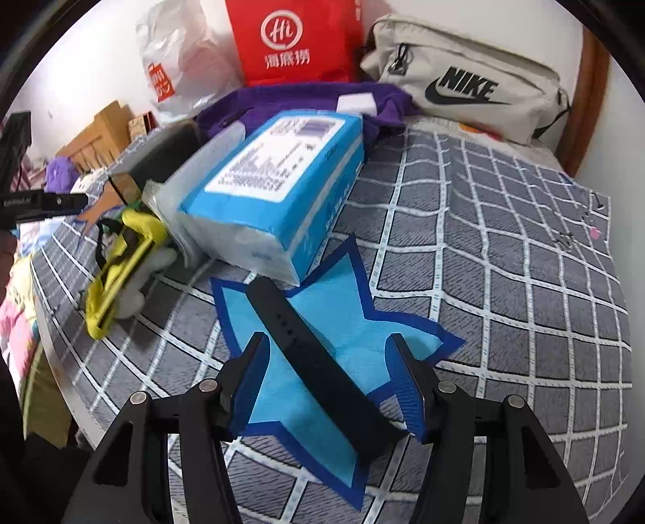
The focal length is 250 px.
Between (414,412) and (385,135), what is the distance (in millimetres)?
264

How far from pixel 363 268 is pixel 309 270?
3.6 centimetres

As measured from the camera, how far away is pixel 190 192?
0.149 meters

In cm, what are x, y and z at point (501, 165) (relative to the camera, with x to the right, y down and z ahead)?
(22.3, -14.0, 23.8)

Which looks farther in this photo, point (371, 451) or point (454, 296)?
point (454, 296)

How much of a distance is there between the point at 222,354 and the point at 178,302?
0.060 metres

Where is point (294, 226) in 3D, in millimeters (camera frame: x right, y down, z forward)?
(-18, -27, 135)

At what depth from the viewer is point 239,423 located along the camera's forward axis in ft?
0.222

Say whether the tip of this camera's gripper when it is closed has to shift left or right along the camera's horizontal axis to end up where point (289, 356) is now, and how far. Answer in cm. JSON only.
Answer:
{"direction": "left", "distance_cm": 2.2}

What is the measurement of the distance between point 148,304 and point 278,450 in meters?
0.151

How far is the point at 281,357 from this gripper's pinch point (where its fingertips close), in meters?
0.031

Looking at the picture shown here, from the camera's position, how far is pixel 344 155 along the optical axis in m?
0.180

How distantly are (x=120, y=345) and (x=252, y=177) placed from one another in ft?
0.574

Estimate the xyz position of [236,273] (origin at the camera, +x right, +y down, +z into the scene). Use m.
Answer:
(-0.067, -0.001, 0.175)

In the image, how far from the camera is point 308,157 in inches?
5.98

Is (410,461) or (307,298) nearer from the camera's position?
(410,461)

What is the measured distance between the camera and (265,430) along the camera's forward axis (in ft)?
0.365

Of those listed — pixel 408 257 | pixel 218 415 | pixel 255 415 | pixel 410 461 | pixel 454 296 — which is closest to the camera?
pixel 218 415

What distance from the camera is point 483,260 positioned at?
0.156 meters

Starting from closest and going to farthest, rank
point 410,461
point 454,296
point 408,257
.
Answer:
point 410,461 < point 454,296 < point 408,257

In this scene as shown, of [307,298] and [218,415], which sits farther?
[307,298]

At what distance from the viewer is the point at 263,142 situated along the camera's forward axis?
0.172m

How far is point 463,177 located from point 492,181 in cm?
4.1

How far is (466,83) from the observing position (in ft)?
0.807

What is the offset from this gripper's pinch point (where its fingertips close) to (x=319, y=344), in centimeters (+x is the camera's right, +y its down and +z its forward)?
(-0.6, 0.2, 0.5)

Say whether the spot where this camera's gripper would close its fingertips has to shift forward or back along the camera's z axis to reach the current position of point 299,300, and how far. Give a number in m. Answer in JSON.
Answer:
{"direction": "forward", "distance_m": 0.027}

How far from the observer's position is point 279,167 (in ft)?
0.485
